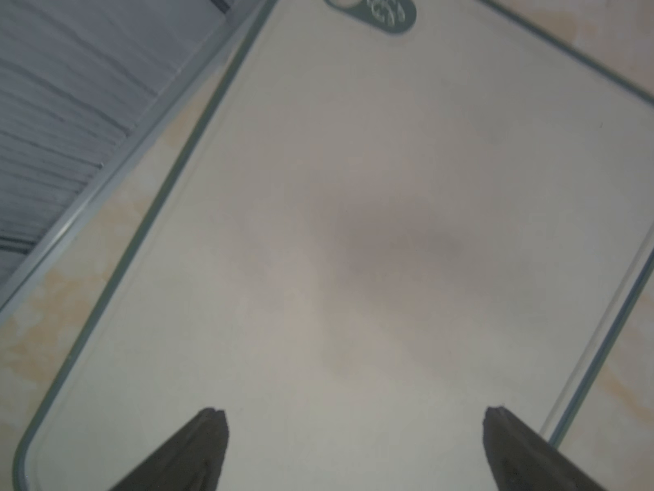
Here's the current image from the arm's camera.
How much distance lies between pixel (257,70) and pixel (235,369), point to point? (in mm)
Approximately 181 mm.
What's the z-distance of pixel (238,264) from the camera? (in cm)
That's 17.7 cm.
